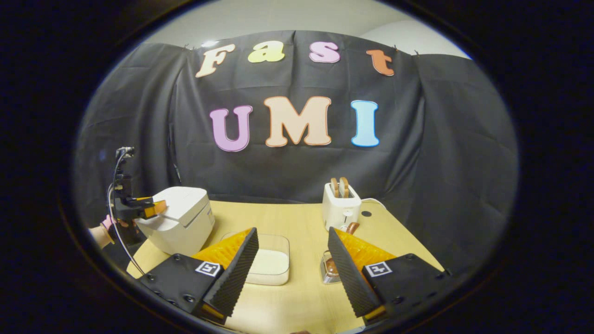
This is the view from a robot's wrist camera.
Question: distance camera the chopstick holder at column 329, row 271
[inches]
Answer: Around 11.2 in

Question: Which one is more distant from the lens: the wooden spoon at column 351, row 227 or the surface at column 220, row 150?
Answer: The surface at column 220, row 150

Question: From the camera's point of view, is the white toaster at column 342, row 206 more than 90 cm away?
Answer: Nope

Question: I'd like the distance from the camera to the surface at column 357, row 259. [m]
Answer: Around 0.083 m

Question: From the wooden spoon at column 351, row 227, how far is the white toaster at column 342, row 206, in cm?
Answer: Around 14.7 cm

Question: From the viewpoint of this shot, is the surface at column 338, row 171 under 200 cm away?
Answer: Yep

